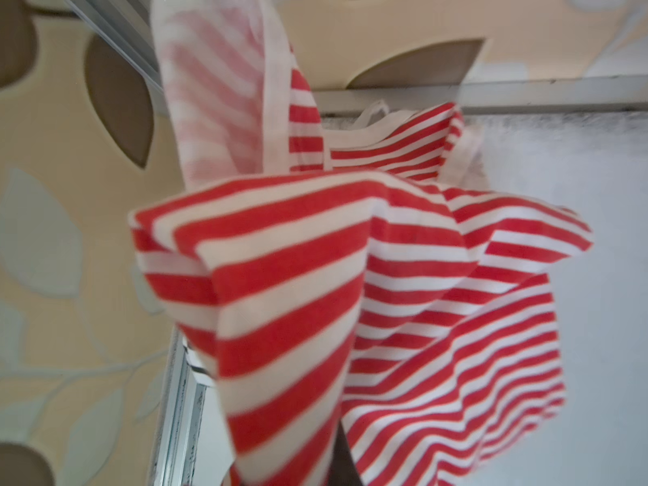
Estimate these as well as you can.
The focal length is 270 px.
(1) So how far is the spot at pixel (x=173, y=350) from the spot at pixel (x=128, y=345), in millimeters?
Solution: My estimate is 53 millimeters.
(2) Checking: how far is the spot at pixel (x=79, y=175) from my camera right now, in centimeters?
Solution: Maybe 17.3 centimeters.
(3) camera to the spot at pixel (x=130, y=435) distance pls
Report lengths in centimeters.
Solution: About 23.1 centimeters from the camera.
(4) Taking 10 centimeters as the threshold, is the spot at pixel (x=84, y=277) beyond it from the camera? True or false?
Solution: True.
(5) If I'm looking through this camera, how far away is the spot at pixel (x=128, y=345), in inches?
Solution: 8.8 inches from the camera.
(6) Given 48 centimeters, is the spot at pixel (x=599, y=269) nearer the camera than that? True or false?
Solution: True.
